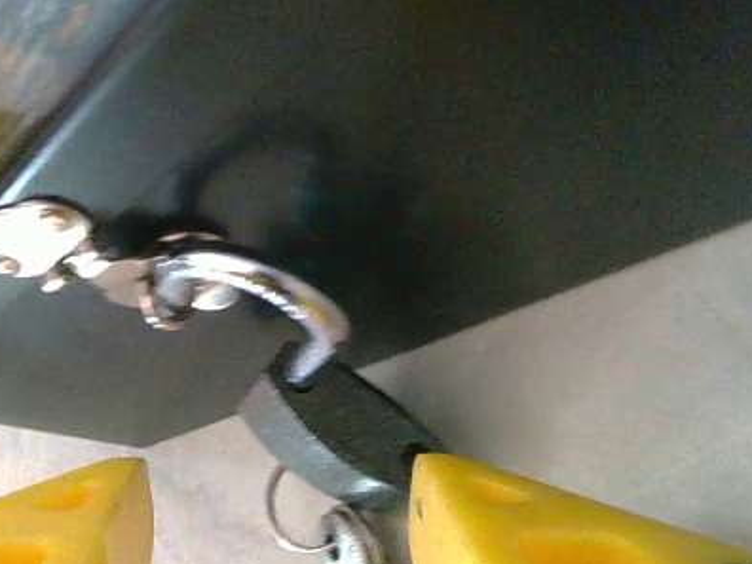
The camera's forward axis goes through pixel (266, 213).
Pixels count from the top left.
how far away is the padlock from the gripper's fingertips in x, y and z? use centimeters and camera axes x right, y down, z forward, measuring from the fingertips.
(0.9, -0.3, 2.2)
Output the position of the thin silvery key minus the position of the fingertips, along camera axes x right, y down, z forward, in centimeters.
(1.4, 2.6, 3.7)
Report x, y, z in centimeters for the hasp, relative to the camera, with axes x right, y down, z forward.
(-3.0, 0.4, 9.8)
